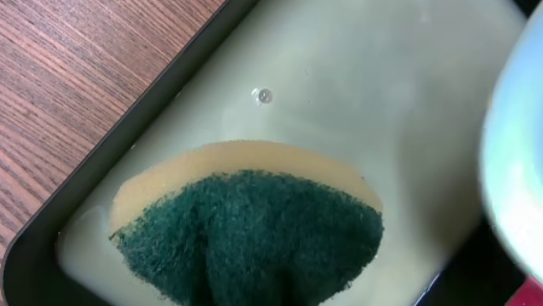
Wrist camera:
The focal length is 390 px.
The depth at the spot at [219, 59] is 18.2 centimetres.
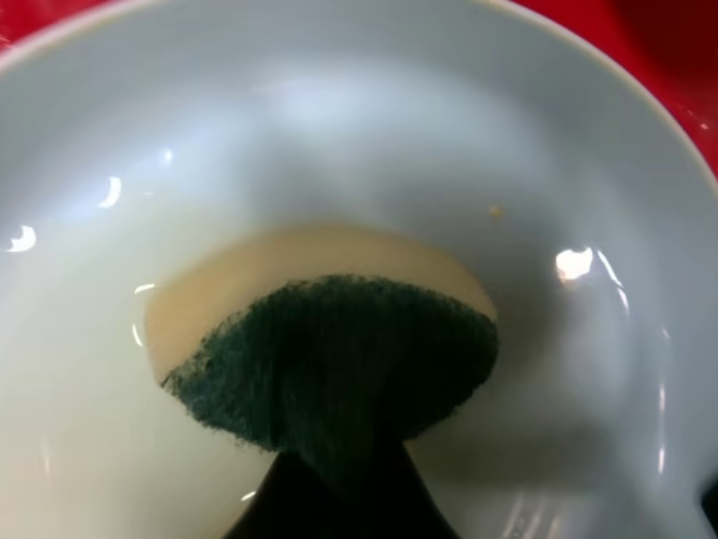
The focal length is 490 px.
The depth at the spot at [344, 267] is 8.7 centimetres.
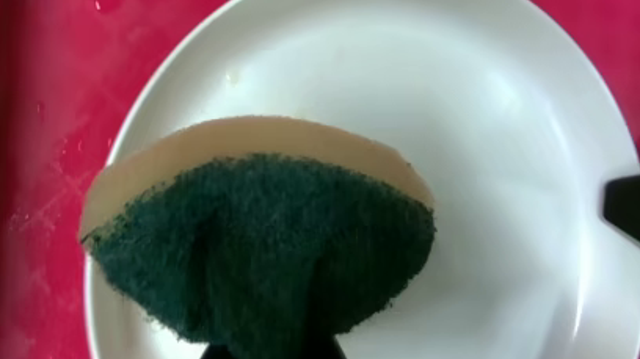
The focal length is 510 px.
The depth at the spot at [159, 87] is 14.1 centimetres.
